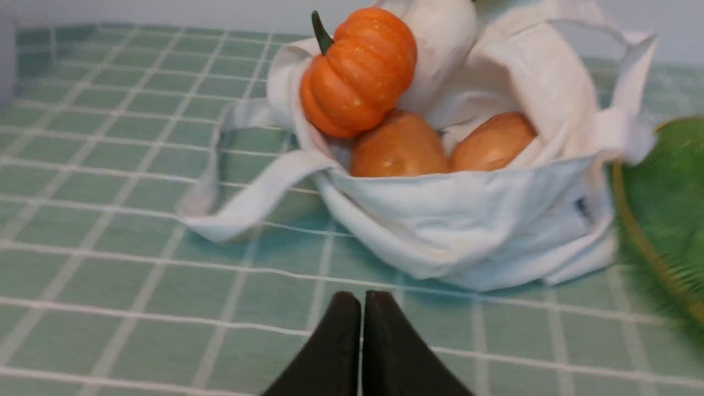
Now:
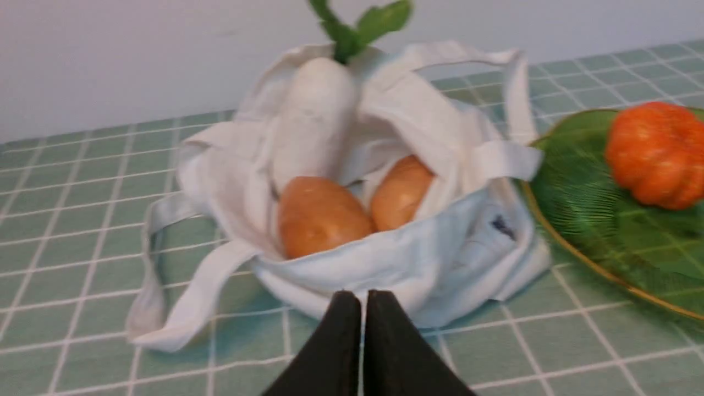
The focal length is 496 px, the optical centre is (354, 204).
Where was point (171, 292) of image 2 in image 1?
[226, 190]
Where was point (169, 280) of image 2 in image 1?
[227, 178]
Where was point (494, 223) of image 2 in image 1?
[577, 202]
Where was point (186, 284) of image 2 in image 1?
[241, 185]
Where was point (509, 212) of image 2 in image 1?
[592, 198]
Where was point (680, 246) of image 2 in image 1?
out of view
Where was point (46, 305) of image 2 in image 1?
[104, 169]
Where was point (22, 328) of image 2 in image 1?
[76, 184]
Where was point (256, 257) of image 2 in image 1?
[328, 169]
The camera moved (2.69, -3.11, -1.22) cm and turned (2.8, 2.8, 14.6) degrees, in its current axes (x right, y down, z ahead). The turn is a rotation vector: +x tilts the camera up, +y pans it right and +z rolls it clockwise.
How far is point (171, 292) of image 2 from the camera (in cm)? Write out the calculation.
Same point in image 1: (226, 190)
Lens distortion: small
Corrected for the turn = (226, 190) rotated by (-2.8, -2.8, -14.6) degrees = (204, 250)
Disparity in y = 250 - 292 = -42 px
Pixels from centre = 250 - 204 = 46 px
Depth = (focal length * move down - pixels from centre * move ahead) / disparity = (496 * (-3.11) - 46 * (-1.22)) / (-42) = (-1542.56 - (-56.12)) / (-42) = -1486.44 / (-42) = 35.4 cm
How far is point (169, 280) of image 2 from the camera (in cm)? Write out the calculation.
Same point in image 1: (227, 178)
Lens distortion: small
Corrected for the turn = (227, 178) rotated by (-2.8, -2.8, -14.6) degrees = (202, 238)
Disparity in y = 238 - 280 = -42 px
Pixels from centre = 238 - 204 = 34 px
Depth = (focal length * move down - pixels from centre * move ahead) / disparity = (496 * (-3.11) - 34 * (-1.22)) / (-42) = (-1542.56 - (-41.48)) / (-42) = -1501.08 / (-42) = 35.7 cm
